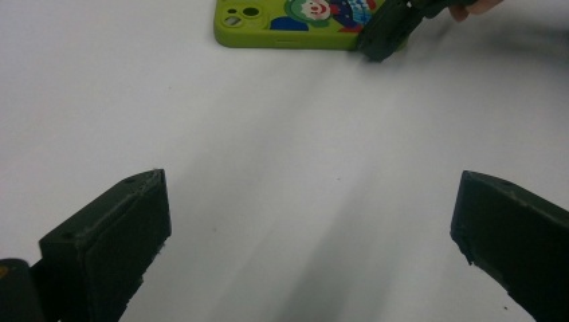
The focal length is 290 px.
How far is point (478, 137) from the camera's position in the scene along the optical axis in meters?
0.186

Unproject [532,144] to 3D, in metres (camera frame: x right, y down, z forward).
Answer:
(0.161, -0.010, 0.186)

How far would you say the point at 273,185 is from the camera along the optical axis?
159mm

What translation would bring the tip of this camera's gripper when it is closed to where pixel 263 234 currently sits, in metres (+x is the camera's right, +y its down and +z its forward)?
(-0.020, 0.030, 0.032)

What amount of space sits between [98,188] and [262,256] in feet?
0.308

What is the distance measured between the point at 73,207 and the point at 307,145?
129mm

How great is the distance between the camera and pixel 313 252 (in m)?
0.141

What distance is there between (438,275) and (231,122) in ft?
0.456

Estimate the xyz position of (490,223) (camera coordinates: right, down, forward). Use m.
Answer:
(0.054, 0.016, 0.075)

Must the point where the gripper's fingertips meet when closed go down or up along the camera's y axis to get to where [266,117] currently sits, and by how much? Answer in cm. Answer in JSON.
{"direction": "up", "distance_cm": 3.4}

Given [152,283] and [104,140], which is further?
[104,140]

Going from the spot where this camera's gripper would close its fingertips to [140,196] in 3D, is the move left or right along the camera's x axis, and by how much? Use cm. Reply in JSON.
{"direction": "left", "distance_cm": 4.6}

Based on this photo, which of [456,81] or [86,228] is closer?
[86,228]

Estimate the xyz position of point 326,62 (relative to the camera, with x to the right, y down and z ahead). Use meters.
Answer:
(0.032, -0.072, 0.214)

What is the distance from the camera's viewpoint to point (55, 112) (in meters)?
0.177

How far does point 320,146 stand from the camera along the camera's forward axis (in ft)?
0.570

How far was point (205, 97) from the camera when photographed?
18.9 cm

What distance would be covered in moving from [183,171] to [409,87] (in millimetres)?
162

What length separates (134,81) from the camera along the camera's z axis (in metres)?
0.194

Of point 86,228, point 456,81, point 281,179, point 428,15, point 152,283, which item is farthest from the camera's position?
point 456,81

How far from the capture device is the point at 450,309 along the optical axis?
13.2 centimetres

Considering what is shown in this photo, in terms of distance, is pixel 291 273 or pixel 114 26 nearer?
pixel 291 273

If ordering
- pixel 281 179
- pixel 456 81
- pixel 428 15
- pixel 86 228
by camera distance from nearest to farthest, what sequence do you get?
pixel 86 228 → pixel 281 179 → pixel 428 15 → pixel 456 81

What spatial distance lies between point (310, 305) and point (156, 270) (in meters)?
0.072

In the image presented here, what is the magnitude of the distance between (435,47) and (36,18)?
1.023 ft

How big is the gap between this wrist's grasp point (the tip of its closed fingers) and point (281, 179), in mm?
50

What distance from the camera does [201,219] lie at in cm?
14.7
